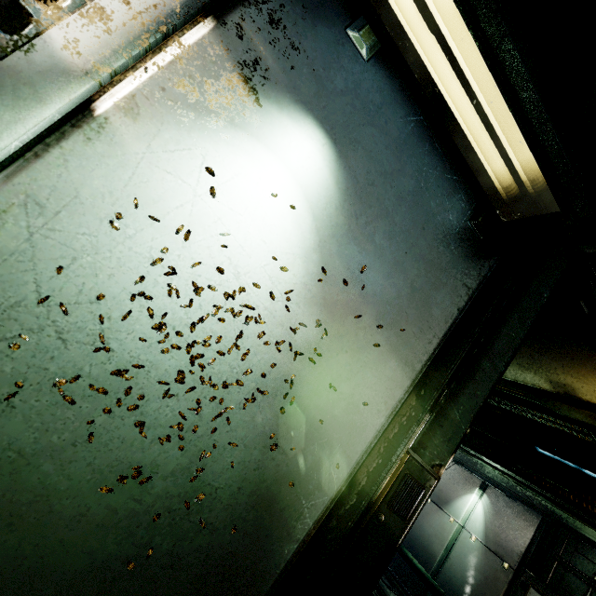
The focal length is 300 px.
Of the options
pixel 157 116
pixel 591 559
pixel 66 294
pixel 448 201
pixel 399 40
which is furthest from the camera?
pixel 591 559

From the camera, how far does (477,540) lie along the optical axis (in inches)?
369

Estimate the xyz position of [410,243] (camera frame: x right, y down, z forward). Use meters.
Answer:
(0.51, -0.25, 1.36)

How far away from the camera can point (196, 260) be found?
1005 millimetres

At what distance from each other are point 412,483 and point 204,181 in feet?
5.27

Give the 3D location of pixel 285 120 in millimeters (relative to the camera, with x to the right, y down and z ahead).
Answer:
(-46, -655, 1101)

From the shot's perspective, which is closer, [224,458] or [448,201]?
[224,458]

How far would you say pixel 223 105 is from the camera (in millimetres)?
1014

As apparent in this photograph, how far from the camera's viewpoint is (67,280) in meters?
0.87

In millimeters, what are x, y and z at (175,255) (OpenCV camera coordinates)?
(-402, -139, 979)

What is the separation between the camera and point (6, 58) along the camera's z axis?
2.54ft

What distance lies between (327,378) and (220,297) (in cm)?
54

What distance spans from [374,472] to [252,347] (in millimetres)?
827

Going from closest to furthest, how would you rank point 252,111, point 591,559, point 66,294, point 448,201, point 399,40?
point 66,294 → point 252,111 → point 399,40 → point 448,201 → point 591,559

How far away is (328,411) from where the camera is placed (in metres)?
1.23

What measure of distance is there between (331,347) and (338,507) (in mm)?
691

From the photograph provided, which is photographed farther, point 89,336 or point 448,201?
point 448,201

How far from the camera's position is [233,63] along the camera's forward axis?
3.34 ft

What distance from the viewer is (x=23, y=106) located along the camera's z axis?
0.79m

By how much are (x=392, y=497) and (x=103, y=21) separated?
2.06m

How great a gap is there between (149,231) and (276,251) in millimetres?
425

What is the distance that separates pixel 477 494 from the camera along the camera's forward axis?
10.2m

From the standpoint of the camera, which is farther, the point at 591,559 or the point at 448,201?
the point at 591,559
